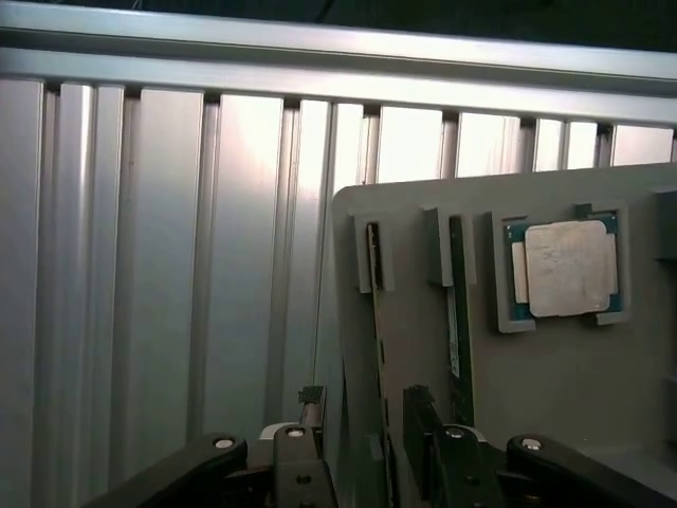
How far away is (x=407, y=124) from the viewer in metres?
0.21

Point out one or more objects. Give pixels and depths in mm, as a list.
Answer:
- square silver processor (567, 268): 191 mm

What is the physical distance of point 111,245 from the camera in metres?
0.21

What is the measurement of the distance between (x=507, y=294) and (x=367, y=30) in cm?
14.6

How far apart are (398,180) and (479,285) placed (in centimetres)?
6.5

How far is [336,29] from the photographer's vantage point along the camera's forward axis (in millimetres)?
206

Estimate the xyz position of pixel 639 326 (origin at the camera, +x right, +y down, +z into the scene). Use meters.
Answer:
(0.152, 0.034, 0.207)

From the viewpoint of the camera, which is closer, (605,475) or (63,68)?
(605,475)

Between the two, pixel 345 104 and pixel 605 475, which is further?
pixel 345 104

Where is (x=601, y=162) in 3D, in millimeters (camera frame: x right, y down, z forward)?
(136, -50, 212)

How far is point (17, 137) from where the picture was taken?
8.05 inches

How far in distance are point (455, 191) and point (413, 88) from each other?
56 millimetres

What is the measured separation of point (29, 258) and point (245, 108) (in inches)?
5.19

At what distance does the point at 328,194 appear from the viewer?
0.684 feet

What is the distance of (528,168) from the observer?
21.2cm

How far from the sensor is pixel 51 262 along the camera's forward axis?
207 millimetres

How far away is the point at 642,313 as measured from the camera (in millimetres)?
207

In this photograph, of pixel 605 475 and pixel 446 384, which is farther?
pixel 446 384
